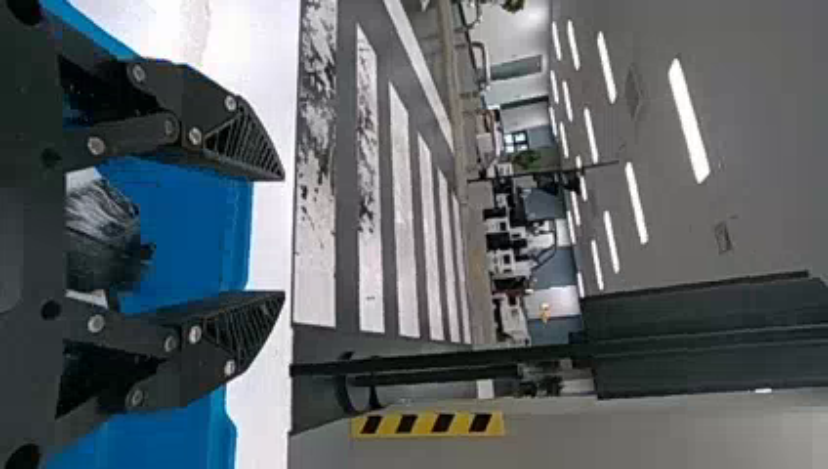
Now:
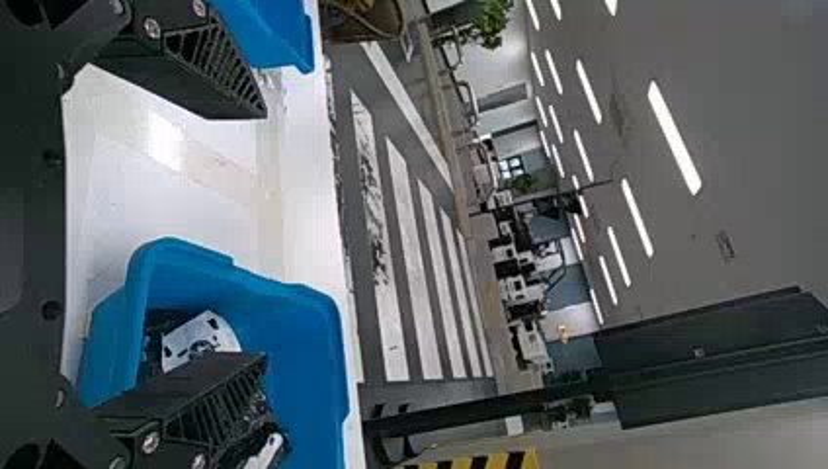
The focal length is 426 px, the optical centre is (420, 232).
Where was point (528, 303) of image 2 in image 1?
[514, 279]
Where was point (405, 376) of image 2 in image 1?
[380, 328]
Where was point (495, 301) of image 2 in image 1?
[481, 271]
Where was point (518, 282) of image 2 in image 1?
[507, 256]
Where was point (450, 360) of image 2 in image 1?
[429, 320]
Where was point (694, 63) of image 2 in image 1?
[724, 40]
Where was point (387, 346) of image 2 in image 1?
[365, 295]
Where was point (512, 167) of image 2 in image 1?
[517, 141]
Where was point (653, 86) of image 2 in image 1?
[675, 65]
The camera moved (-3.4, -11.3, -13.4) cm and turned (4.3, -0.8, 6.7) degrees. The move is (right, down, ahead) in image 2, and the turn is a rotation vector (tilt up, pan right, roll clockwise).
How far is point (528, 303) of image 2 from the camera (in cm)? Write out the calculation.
Same point in image 1: (514, 279)
Lens distortion: small
Corrected for the turn = (514, 279) rotated by (-4.3, 0.8, -6.7) degrees = (528, 300)
Shift in y = 300 - 303 = -3 px, too small to triangulate
Depth ≈ 959.9 cm
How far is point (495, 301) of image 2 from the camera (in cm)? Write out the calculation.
Same point in image 1: (481, 271)
Lens distortion: small
Corrected for the turn = (481, 271) rotated by (-4.3, 0.8, -6.7) degrees = (494, 296)
Shift in y = 296 - 301 = -5 px, too small to triangulate
Depth ≈ 746.8 cm
